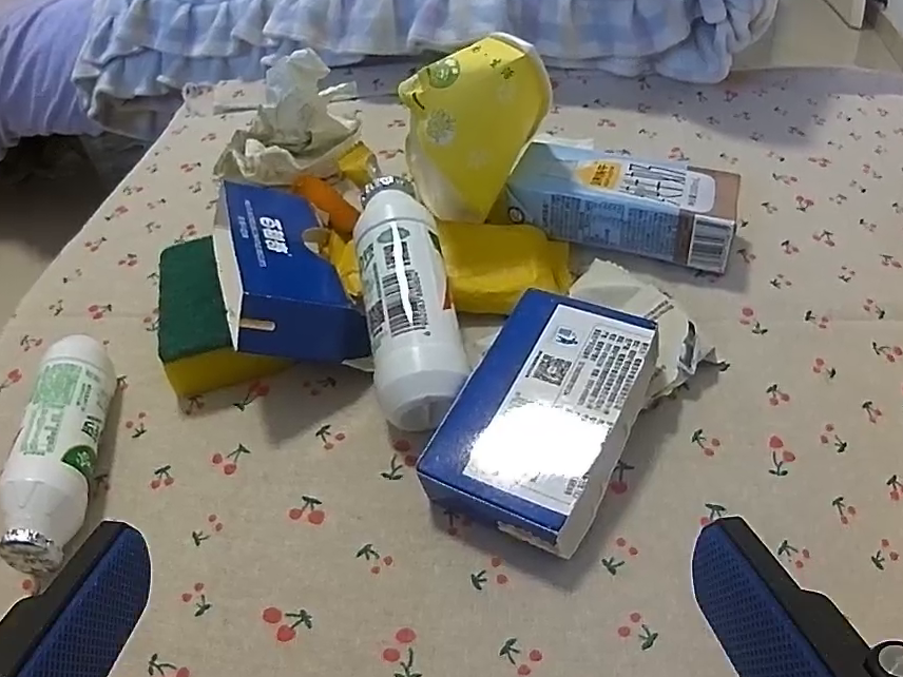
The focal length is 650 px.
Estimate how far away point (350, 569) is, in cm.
21.7
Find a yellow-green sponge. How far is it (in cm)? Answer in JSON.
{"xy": [199, 326], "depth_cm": 27.4}
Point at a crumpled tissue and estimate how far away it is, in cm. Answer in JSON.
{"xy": [289, 115], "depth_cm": 37.7}
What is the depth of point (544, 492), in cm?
20.2
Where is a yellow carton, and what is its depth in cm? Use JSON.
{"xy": [474, 126], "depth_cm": 28.3}
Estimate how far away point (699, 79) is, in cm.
43.4
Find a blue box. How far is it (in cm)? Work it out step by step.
Pixel: (542, 421)
Opposite edges: (468, 381), (622, 448)
Size in the image = √((622 - 468)² + (448 - 381)²) = 168 px
Real size ≈ 6.0 cm
Depth = focal length × real size / size in the image = 650 × 6.0 / 168 = 23.2 cm
